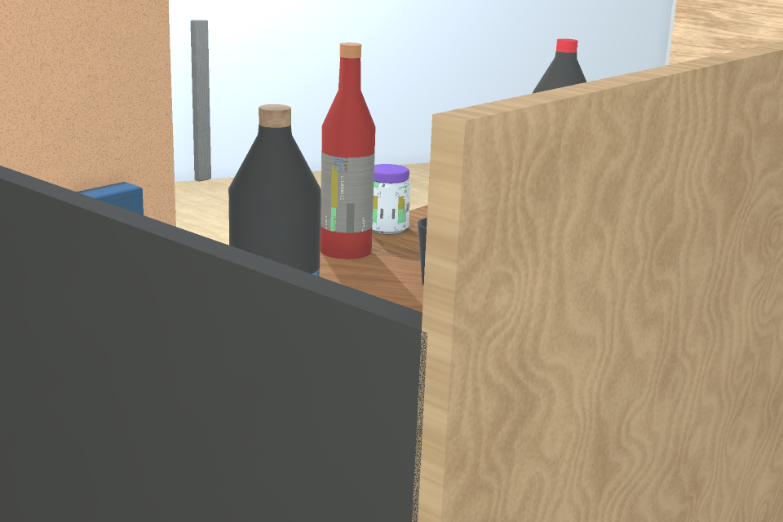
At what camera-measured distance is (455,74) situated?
455.7 cm

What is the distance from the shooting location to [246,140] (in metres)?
4.260

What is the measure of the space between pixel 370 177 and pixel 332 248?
117 millimetres

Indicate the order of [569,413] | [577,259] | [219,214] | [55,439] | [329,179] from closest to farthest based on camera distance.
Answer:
[577,259], [569,413], [55,439], [329,179], [219,214]

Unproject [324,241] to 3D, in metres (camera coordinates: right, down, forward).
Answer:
(-0.097, -0.029, 1.521)

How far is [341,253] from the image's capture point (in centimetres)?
151.1

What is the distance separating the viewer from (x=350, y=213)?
4.893ft

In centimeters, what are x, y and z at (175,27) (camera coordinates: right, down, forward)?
(-82.1, -88.9, 399.9)

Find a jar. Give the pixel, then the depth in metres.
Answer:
[391,199], 1.617 metres

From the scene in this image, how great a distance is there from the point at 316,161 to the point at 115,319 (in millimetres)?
3708

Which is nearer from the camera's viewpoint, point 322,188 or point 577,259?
point 577,259

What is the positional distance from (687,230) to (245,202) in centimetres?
41.6

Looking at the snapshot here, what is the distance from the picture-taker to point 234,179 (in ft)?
3.255

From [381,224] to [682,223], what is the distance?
36.61 inches

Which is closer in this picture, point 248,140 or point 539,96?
point 539,96

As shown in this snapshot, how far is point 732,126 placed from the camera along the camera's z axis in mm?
754

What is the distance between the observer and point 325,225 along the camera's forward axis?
4.962 ft

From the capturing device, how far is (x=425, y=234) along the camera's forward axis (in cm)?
138.4
